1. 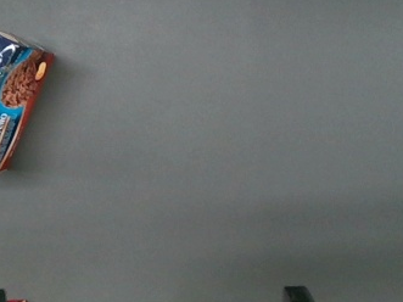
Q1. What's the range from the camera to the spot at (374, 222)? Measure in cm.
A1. 58.0

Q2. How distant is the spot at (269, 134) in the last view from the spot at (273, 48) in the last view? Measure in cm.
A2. 10.2

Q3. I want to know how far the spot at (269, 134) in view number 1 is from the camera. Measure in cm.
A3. 56.6

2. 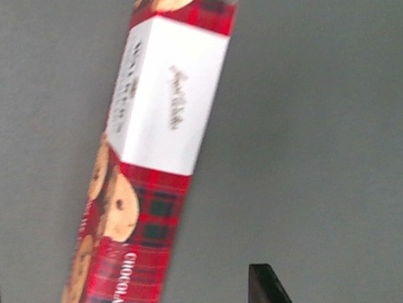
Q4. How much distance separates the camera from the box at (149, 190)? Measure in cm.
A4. 21.3

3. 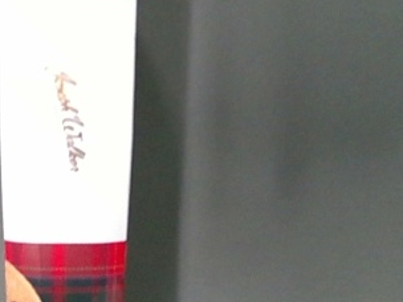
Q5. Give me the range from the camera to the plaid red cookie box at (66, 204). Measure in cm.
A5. 14.3

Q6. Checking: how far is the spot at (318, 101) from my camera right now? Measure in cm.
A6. 24.4

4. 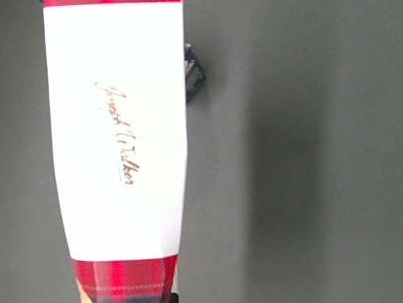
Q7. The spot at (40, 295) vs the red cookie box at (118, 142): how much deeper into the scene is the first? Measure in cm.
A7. 36.1

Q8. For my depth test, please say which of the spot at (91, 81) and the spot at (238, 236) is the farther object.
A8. spot at (238, 236)

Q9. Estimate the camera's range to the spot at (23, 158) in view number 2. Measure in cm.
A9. 27.7

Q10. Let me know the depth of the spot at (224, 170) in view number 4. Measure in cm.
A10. 43.7

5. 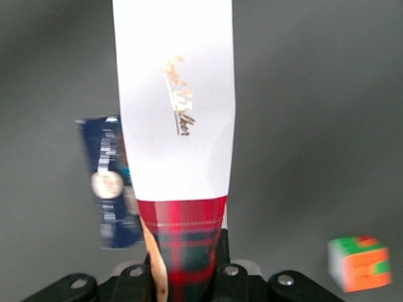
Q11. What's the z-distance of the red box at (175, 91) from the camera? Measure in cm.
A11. 10.4

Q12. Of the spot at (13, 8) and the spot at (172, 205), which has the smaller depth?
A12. spot at (172, 205)

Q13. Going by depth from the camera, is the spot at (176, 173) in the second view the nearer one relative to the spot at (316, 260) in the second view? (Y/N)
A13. Y

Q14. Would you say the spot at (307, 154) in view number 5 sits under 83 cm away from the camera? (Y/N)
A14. Y

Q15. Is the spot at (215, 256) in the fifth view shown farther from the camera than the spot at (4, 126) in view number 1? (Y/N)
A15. N

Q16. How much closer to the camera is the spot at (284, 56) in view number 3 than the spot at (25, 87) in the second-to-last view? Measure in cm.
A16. 22.7

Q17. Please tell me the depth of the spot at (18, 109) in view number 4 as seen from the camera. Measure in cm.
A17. 46.7

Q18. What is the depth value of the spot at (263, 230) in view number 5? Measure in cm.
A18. 50.7

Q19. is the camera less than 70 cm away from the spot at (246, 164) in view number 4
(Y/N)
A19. Y

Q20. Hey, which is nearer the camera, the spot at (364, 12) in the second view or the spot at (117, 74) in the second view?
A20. spot at (117, 74) in the second view

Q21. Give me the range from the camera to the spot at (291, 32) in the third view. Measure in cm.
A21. 23.9

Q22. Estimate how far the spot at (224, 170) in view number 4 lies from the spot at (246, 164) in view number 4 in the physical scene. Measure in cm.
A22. 2.6

